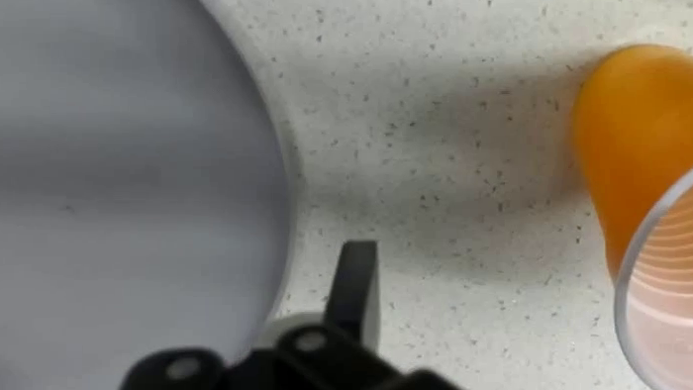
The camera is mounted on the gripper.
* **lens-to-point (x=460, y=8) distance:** 262 mm
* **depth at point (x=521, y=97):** 278 mm
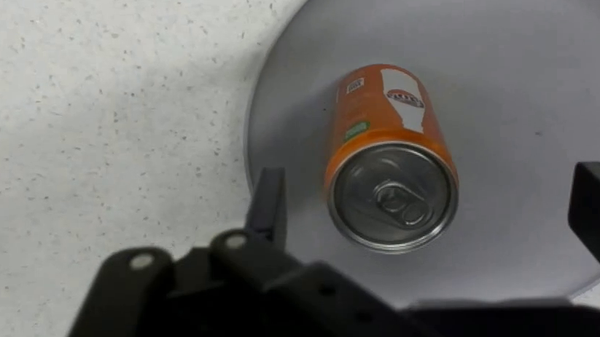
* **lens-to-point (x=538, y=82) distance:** 297 mm
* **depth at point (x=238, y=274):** 105 mm
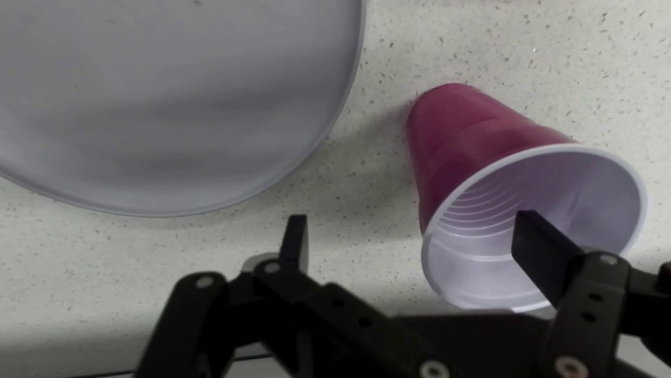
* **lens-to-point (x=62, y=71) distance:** 220 mm
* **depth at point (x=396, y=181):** 283 mm
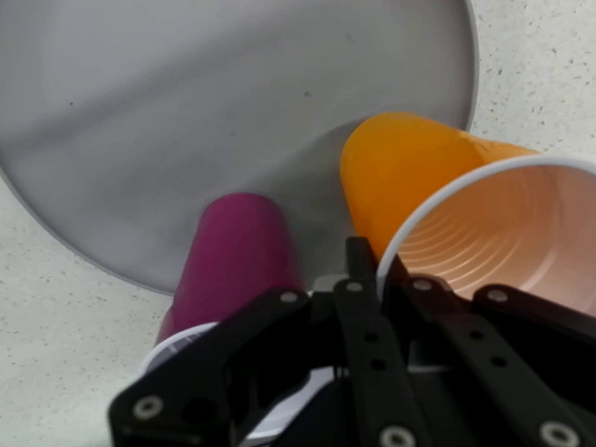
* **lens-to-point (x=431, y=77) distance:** 250 mm
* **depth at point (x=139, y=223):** 291 mm
